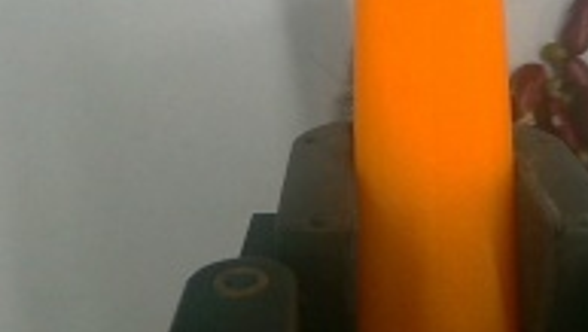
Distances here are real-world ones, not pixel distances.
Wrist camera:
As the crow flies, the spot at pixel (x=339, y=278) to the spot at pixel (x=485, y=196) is 2.3 cm.
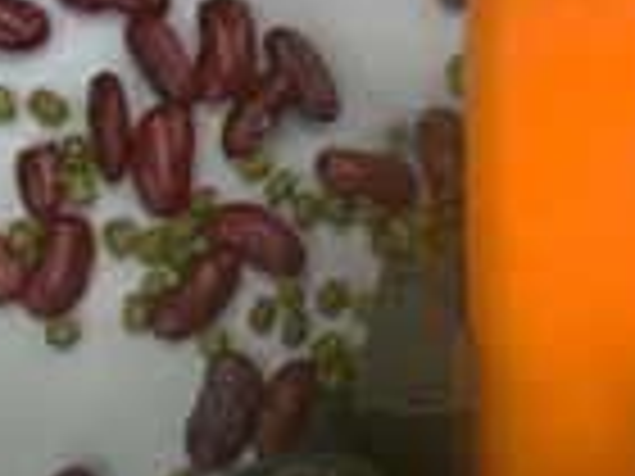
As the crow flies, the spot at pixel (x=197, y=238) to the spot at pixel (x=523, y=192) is 8.1 cm.
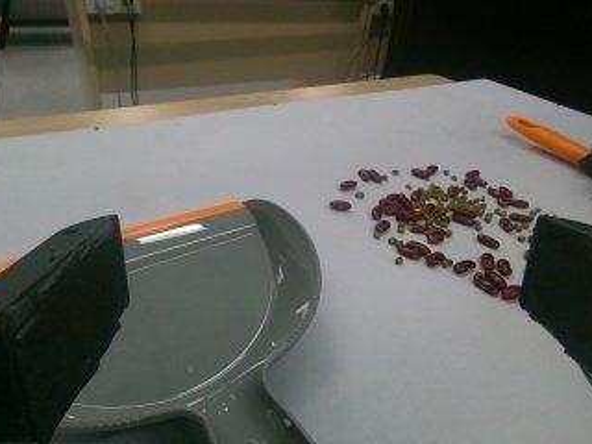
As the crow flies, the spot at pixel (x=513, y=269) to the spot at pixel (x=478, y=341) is 7.7 cm.
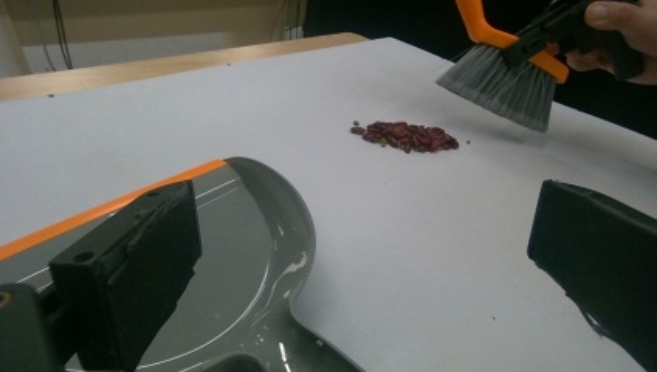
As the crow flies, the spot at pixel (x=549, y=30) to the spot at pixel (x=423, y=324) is 32.2 cm.
